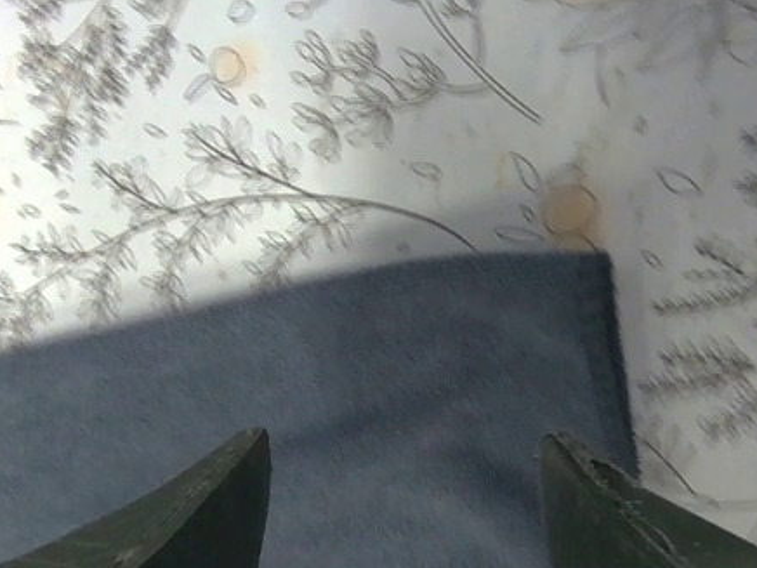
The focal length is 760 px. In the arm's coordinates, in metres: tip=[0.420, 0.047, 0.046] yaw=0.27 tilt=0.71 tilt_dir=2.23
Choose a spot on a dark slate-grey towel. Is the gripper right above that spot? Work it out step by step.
Dark slate-grey towel: pixel (407, 370)
Going straight down, the gripper lands at: (457, 384)
Gap right in the image ≈ -0.014 m
Gap up in the image ≈ 0.003 m
Image right, in the arm's axes = (cos(yaw), sin(yaw)) = (cos(0.27), sin(0.27)) = (0.964, 0.267)
Image up, in the arm's axes = (-sin(yaw), cos(yaw)) = (-0.267, 0.964)
Move = gap right × image right + gap up × image up = -0.014 × (0.964, 0.267) + 0.003 × (-0.267, 0.964) = (-0.014, -0.001) m
Target = tip + move = (0.420, 0.047) + (-0.014, -0.001) = (0.406, 0.046) m
Length of the move = √((-0.014)² + (-0.001)²) = 0.014 m
Lined up (within 0.02 m)? 0.014 < 0.02, so yes
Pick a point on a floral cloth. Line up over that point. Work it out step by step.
Floral cloth: pixel (28, 136)
Going straight down, the gripper lands at: (457, 384)
Gap right in the image ≈ -0.129 m
Gap up in the image ≈ 0.063 m
Image right, in the arm's axes = (cos(yaw), sin(yaw)) = (cos(0.27), sin(0.27)) = (0.964, 0.267)
Image up, in the arm's axes = (-sin(yaw), cos(yaw)) = (-0.267, 0.964)
Move = gap right × image right + gap up × image up = -0.129 × (0.964, 0.267) + 0.063 × (-0.267, 0.964) = (-0.141, 0.026) m
Target = tip + move = (0.420, 0.047) + (-0.141, 0.026) = (0.279, 0.073) m
Length of the move = √((-0.141)² + 0.026²) = 0.143 m
Already lined up (within 0.02 m)? 0.143 ≥ 0.02, so no
